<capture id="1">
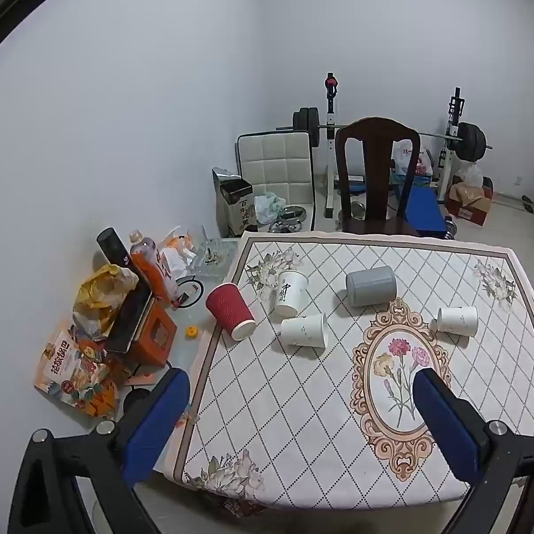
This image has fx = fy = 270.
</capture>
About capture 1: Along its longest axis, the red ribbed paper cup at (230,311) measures five inches.
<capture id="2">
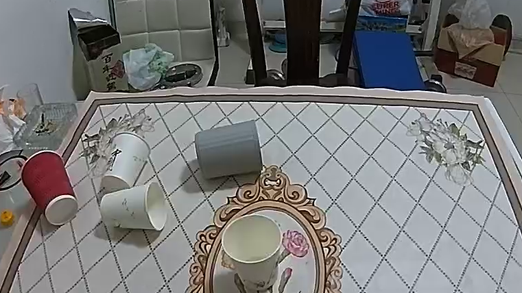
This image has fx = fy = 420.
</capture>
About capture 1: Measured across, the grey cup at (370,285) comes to four inches.
